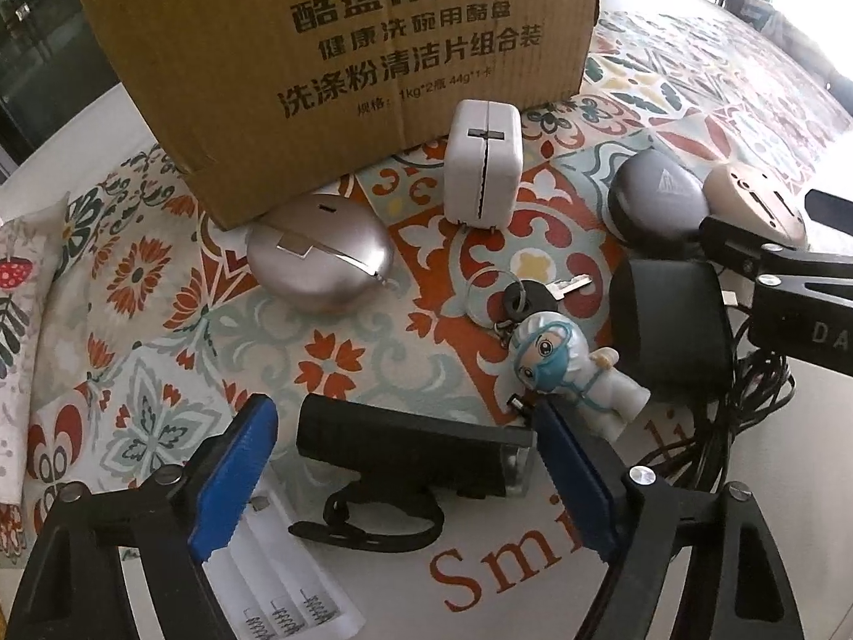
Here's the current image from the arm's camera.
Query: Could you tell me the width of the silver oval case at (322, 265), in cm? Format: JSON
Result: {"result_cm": 5.2}
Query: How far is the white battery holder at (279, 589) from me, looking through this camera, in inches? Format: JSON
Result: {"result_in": 3.9}
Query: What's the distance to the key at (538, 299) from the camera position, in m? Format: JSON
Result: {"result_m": 0.141}
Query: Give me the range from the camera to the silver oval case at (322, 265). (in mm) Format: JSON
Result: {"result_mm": 134}
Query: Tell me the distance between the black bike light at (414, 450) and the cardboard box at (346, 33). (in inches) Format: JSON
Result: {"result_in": 5.8}
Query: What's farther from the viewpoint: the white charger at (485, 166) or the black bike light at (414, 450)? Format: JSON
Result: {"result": "white charger"}
